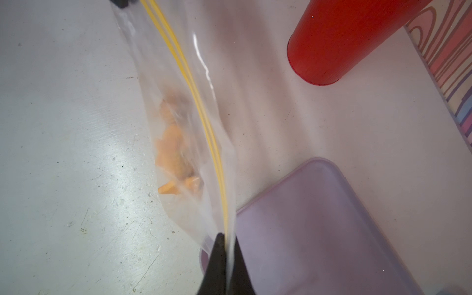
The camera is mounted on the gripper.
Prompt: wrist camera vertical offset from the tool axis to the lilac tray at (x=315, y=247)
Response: Down by 13.2 cm

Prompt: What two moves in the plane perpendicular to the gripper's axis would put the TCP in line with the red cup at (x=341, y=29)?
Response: Right by 12.8 cm, up by 11.7 cm

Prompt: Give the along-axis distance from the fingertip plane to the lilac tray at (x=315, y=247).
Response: ~8.7 cm

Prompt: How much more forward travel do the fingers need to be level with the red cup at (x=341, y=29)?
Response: ~16.5 cm

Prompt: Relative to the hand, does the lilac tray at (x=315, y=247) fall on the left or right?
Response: Right

